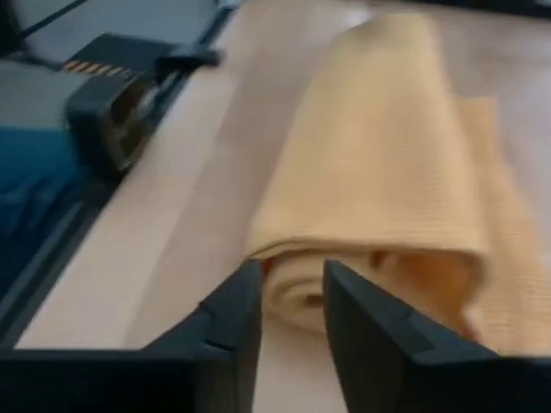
Is the spot at (124, 181) or is the spot at (293, 53) the farther one from the camera?

The spot at (293, 53), by depth.

Tell me the distance between the camera and the spot at (211, 242). I need it in millimetres.

I'd say 208 mm.

Depth-wise, which is further back, the spot at (157, 254) or the spot at (277, 391)?

The spot at (157, 254).

